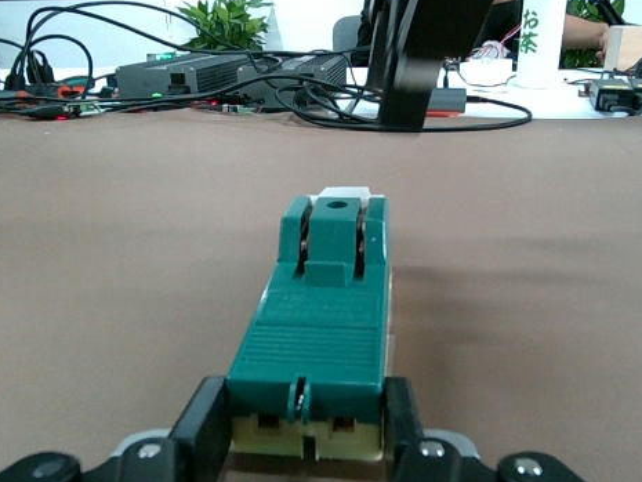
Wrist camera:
**farther from camera: the spot at (392, 301) than the spot at (142, 448)? Format: JSON**
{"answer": true}

**What's the depth of the spot at (325, 68) in this frame? Answer in centimeters. Format: JSON**
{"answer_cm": 70.7}

**How far from the spot at (130, 296) is the spot at (95, 442)? Answer in centimeters. Format: JSON**
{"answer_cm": 9.5}

**Please tell me the depth of the spot at (36, 347) as seen from the camera. Answer in centimeters. Format: JSON**
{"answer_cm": 21.9}

